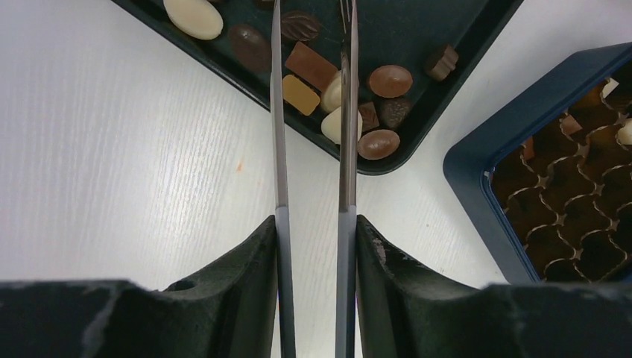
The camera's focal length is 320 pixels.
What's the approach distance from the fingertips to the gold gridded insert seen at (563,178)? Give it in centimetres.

10.5 centimetres.

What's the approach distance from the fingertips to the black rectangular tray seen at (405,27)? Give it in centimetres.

18.1 centimetres.

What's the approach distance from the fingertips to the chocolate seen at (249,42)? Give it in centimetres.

14.0 centimetres.

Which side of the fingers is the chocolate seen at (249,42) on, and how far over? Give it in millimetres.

Left by 48 millimetres.

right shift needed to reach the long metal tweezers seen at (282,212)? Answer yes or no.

No.

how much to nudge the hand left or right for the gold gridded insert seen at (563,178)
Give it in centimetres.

Right by 22.5 centimetres.

